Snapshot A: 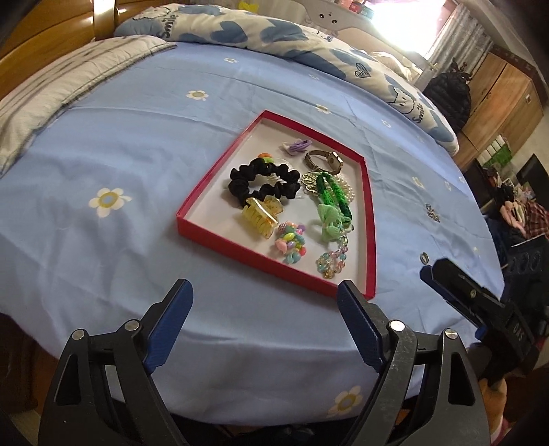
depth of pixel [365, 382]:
16.5 cm
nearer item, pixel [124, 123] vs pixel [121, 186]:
pixel [121, 186]
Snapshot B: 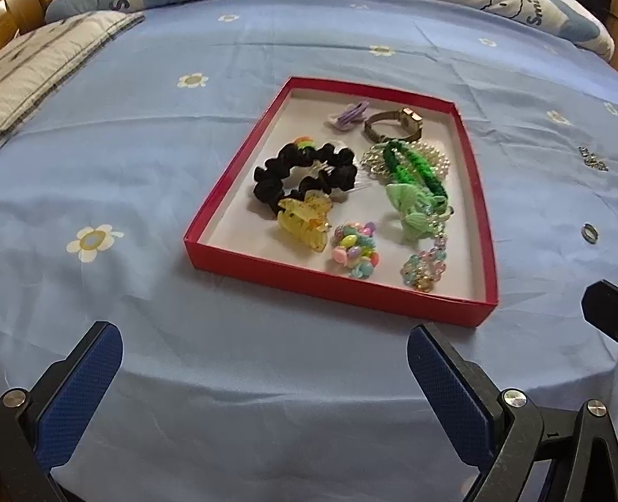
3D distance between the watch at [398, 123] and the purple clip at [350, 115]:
6.6 cm
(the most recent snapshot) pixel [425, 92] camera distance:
42.4 cm
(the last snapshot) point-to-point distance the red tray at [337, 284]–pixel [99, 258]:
17.7 cm
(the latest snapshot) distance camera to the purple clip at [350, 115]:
34.5 cm
